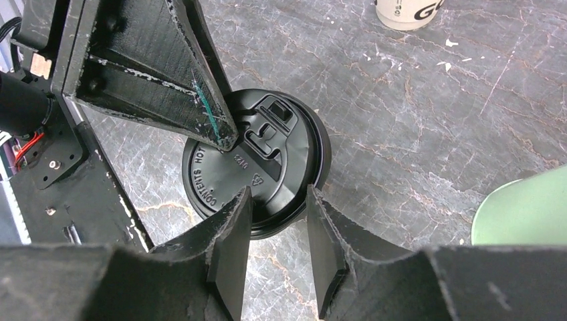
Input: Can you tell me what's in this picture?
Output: A black cup lid sits on a grey marbled surface with black gripper parts around it, a pale green object at the right and part of a white cup at the top.
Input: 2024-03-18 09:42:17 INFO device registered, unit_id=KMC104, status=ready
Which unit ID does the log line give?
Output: The unit ID is KMC104.
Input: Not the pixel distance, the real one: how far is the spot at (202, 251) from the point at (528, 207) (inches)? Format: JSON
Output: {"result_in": 7.3}
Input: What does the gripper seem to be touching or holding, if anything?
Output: A round black plastic lid.
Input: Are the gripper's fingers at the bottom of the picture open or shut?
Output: The fingers are partly open, with a gap between their tips.
